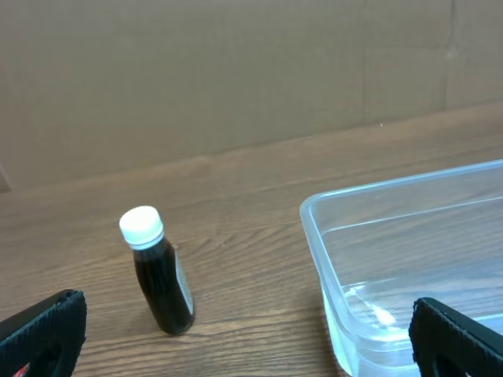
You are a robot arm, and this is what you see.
Q: Are you pointing at the white cap at x=141, y=226 closely enough that the miss is under 48 mm?
A: No
Q: Still short of the white cap at x=141, y=226 after the jaws advance 190 mm straight ahead?
A: No
